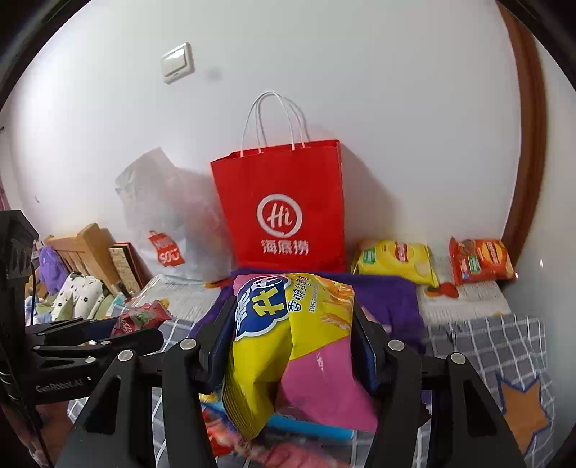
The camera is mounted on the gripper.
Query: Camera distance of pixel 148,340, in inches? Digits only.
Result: 5.0
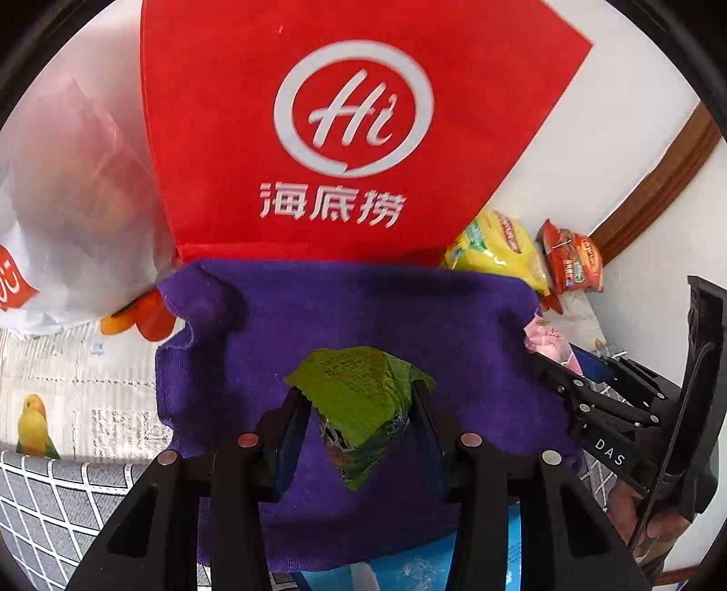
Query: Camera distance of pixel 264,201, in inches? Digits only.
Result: 6.3
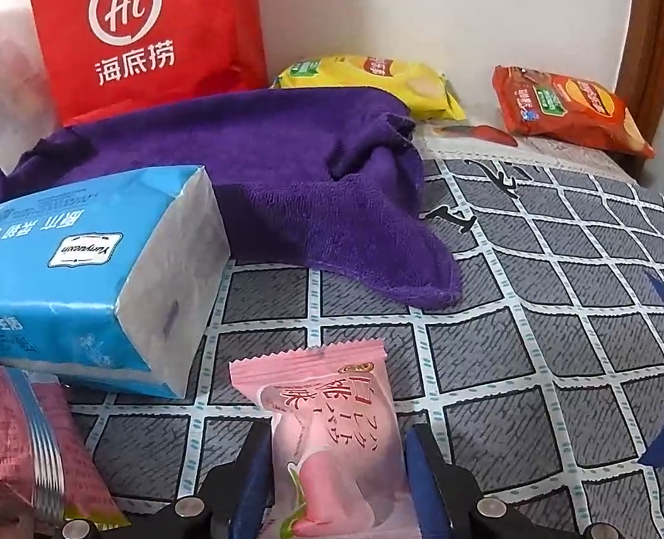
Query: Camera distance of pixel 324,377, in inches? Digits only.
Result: 4.7
